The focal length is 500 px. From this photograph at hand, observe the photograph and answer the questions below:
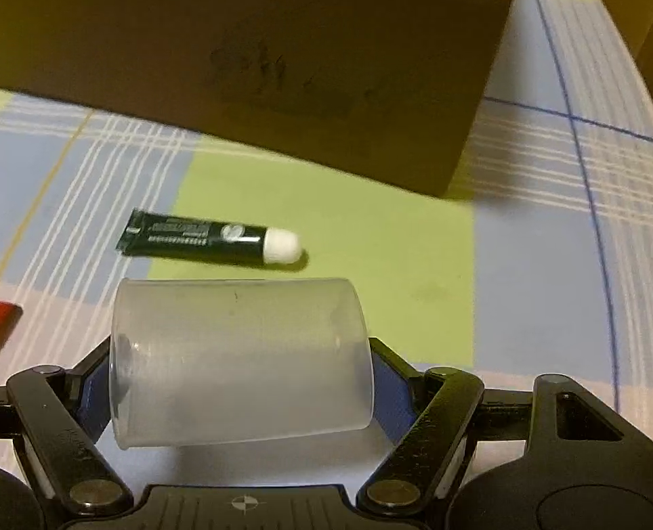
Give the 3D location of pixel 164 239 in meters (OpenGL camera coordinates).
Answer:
(-0.073, 0.011, -0.219)

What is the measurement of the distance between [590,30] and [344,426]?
394 millimetres

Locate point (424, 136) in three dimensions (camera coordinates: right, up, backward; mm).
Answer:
(45, 57, -221)

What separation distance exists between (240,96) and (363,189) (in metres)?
0.076

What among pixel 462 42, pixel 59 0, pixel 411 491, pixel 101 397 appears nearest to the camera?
pixel 411 491

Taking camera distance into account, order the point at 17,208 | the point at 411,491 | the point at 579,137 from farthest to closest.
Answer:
the point at 579,137 → the point at 17,208 → the point at 411,491

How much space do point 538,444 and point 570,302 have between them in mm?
179

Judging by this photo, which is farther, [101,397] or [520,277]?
[520,277]

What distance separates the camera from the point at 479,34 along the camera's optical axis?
0.550 feet

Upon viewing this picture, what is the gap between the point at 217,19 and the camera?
0.194 m

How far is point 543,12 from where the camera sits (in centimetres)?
36.0

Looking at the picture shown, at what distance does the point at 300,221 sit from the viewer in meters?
0.242

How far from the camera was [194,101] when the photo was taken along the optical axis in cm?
24.4

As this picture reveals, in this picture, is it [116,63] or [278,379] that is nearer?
[278,379]

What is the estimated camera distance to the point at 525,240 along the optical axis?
24.5 centimetres

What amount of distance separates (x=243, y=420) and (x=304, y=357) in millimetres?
22

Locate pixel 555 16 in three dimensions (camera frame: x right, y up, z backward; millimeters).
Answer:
(201, 200, -359)

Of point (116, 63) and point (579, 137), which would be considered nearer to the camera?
point (116, 63)

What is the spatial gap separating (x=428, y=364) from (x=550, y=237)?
0.100m

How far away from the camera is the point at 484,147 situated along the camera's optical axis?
275mm

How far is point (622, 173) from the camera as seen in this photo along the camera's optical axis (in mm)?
276

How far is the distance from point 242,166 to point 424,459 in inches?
8.29

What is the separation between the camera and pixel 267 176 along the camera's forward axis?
0.254 metres
